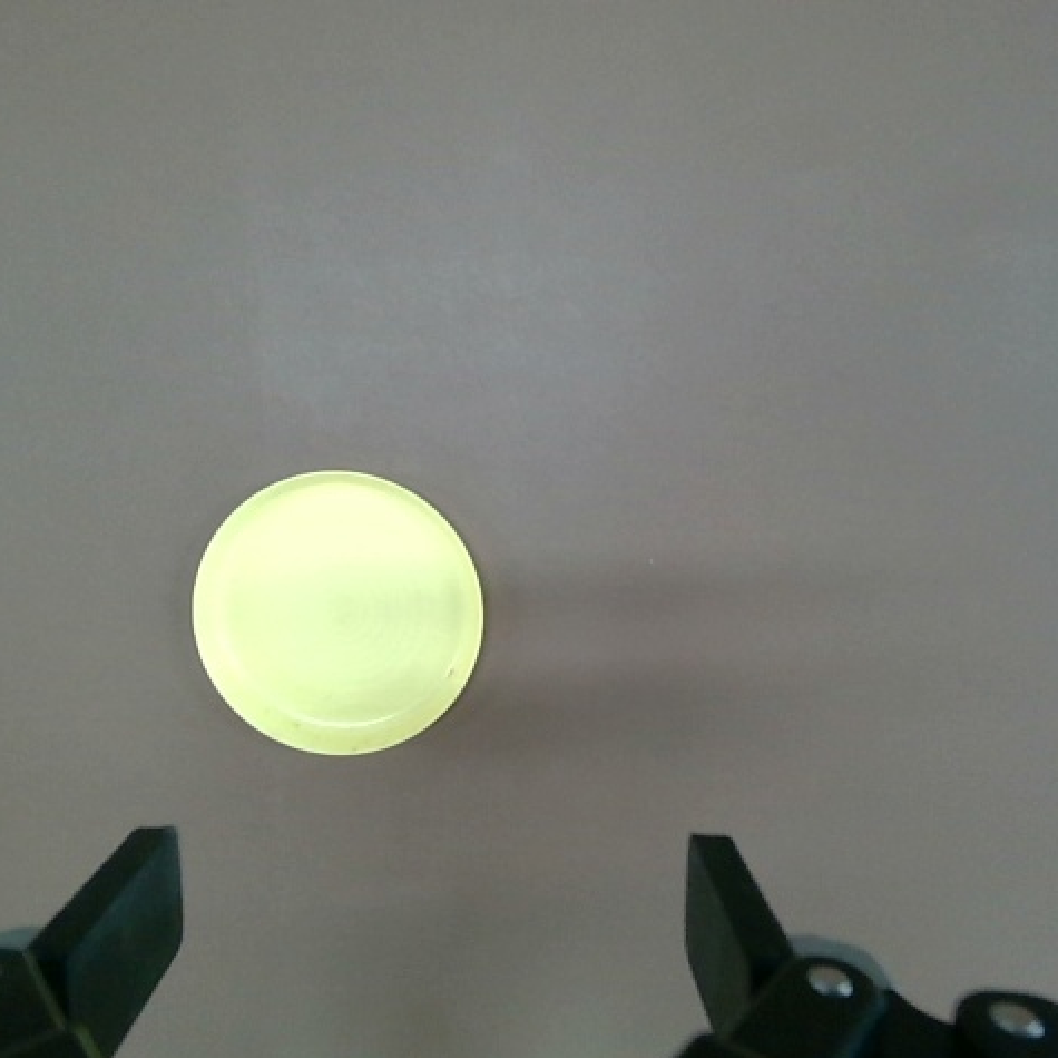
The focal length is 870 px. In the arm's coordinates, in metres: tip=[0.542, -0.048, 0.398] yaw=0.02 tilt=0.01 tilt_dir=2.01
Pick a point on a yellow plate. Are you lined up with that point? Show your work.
Yellow plate: at (337, 611)
Where the gripper would land: (479, 565)
Offset right in the image ≈ -0.093 m
Offset up in the image ≈ -0.029 m
Image right, in the arm's axes = (cos(yaw), sin(yaw)) = (cos(0.02), sin(0.02)) = (1.000, 0.020)
Image up, in the arm's axes = (-sin(yaw), cos(yaw)) = (-0.020, 1.000)
Move = offset right · image right + offset up · image up = -0.093 · (1.000, 0.020) + (-0.029) · (-0.020, 1.000) = (-0.092, -0.031) m
Target = tip + move = (0.542, -0.048) + (-0.092, -0.031) = (0.450, -0.079) m
Distance to move = √((-0.092)² + (-0.031)²) = 0.097 m
Lined up (within 0.02 m)? 0.097 ≥ 0.02, so no
